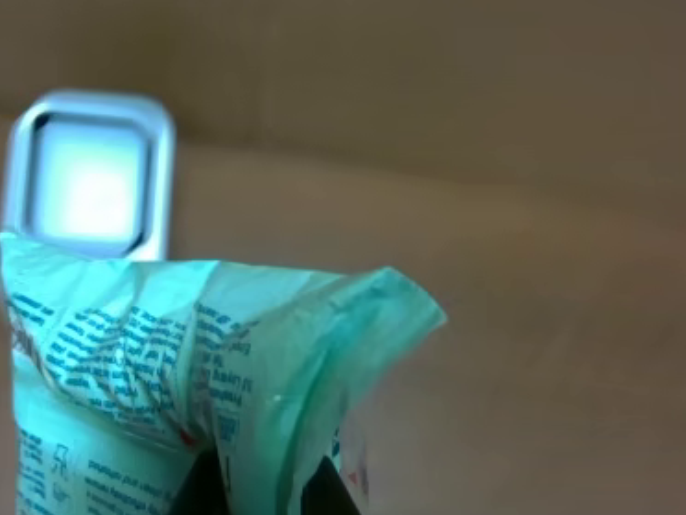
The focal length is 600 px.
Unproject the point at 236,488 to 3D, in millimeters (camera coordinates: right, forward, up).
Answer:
(-13, 72, -28)

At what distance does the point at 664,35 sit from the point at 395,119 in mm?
168

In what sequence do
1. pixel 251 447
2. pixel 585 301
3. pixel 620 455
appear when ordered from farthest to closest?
pixel 585 301 → pixel 620 455 → pixel 251 447

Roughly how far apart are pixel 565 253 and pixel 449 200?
9.9 centimetres

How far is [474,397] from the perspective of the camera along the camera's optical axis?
0.414m

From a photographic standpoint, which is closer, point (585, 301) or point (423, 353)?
point (423, 353)

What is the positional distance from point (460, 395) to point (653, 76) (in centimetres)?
24.2

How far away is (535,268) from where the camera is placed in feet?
1.563

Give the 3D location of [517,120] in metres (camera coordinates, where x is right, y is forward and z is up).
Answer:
(0.122, 0.443, 0.097)

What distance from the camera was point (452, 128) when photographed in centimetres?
45.0

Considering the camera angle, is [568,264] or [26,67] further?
[568,264]

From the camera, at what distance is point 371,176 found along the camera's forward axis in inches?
18.81

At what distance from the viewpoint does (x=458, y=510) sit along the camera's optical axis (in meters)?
0.377

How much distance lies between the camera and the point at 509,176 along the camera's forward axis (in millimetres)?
498

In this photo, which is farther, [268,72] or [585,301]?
[585,301]

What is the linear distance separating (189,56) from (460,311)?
25.7 centimetres

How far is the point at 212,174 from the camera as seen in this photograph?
1.458 ft

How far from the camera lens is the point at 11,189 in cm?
31.8

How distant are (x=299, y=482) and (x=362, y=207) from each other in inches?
15.52

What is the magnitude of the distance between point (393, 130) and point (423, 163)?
0.046 metres

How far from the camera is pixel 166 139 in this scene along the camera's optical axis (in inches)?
13.55

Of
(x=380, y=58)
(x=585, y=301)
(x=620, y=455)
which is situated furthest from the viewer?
(x=585, y=301)

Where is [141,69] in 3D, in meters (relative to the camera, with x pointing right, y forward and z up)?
(-0.136, 0.392, 0.127)
